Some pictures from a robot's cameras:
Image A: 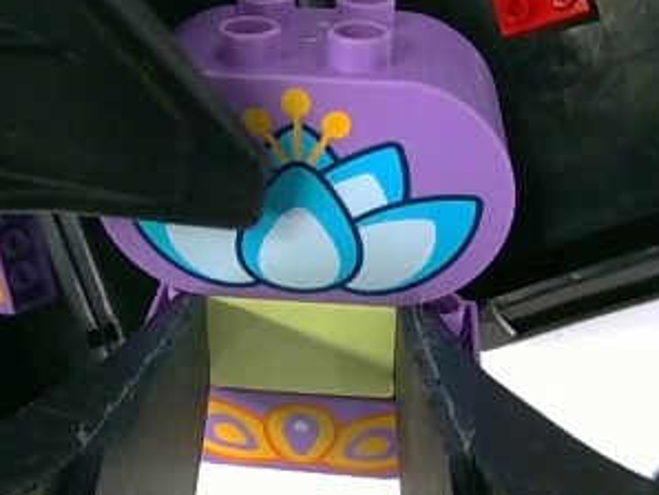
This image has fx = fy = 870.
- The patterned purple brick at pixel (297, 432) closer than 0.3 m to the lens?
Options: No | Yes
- Yes
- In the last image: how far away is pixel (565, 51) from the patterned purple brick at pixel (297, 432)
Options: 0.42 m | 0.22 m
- 0.22 m
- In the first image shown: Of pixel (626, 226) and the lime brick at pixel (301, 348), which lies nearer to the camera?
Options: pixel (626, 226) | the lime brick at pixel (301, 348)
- the lime brick at pixel (301, 348)
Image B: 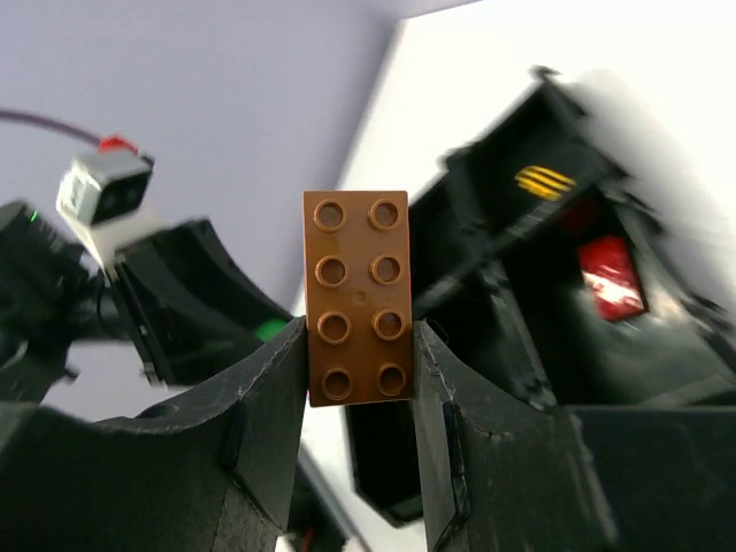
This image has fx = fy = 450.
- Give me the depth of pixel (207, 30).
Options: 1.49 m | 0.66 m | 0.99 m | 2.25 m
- 0.66 m
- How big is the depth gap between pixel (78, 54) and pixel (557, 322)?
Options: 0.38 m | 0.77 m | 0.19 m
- 0.19 m
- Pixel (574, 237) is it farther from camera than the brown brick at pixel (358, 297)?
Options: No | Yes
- Yes
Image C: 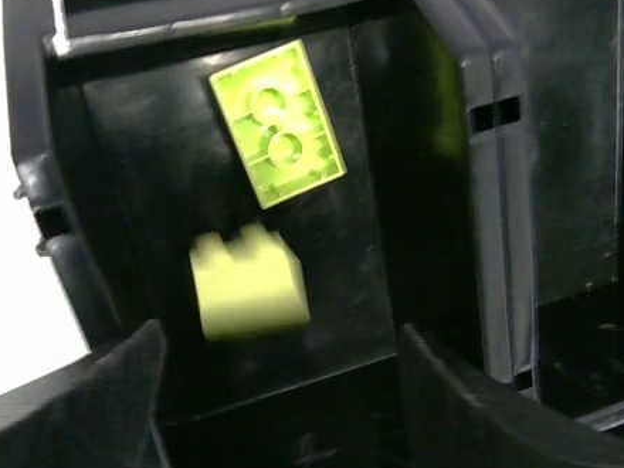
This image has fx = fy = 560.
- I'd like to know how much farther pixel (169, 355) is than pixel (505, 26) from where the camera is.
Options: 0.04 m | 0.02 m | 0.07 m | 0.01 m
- 0.07 m
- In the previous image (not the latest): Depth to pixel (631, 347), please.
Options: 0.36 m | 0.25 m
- 0.36 m
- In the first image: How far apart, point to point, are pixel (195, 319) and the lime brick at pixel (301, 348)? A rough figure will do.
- 0.02 m
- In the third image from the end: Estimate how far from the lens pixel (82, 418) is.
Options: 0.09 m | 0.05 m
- 0.09 m
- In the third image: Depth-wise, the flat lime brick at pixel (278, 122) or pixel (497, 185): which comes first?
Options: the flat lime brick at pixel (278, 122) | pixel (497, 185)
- pixel (497, 185)
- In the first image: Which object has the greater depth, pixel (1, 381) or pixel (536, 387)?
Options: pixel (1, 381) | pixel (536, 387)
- pixel (1, 381)
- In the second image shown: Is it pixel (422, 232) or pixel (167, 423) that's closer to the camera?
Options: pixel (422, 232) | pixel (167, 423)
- pixel (167, 423)
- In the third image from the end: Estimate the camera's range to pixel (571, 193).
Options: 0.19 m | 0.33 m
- 0.33 m
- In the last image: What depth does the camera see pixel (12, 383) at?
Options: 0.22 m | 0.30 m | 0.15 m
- 0.22 m
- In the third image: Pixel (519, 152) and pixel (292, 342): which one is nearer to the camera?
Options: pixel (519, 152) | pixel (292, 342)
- pixel (519, 152)
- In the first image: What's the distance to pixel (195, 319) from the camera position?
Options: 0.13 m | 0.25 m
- 0.13 m
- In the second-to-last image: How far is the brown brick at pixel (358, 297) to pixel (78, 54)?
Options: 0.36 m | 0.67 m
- 0.67 m
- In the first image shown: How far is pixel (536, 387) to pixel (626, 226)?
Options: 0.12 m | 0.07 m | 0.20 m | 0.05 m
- 0.07 m
